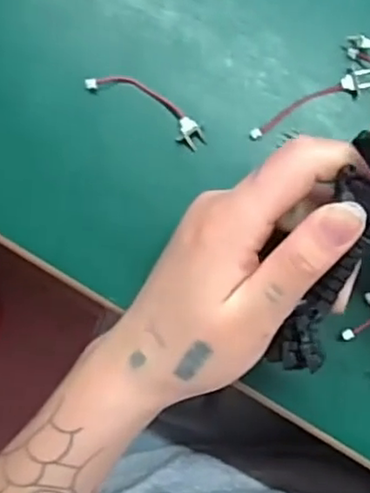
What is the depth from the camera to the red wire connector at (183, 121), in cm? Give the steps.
Edge pixels: (90, 78), (204, 143)
Physical size across the line of sight: about 6.4 cm
Size in the image = sqrt((204 - 90)^2 + (143 - 78)^2) = 131 px
Focal length: about 640 px
Depth = focal length * physical size / size in the image = 640 * 6.4 / 131 = 31.3 cm
